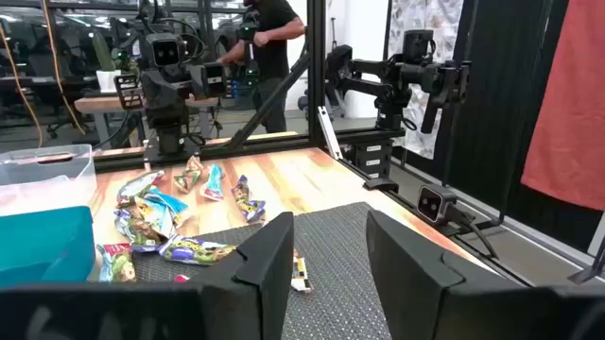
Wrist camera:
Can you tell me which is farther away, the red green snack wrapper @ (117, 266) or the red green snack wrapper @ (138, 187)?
The red green snack wrapper @ (138, 187).
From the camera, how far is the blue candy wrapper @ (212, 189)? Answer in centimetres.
54.3 centimeters.
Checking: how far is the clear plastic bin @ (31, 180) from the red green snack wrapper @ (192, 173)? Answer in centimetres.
33.9 centimeters.
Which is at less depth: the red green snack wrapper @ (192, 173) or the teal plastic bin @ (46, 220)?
The teal plastic bin.
